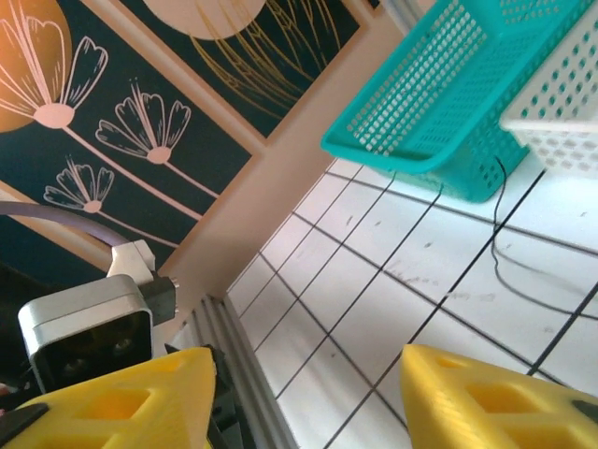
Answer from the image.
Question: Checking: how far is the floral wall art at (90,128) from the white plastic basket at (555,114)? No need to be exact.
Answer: Looks like 662mm.

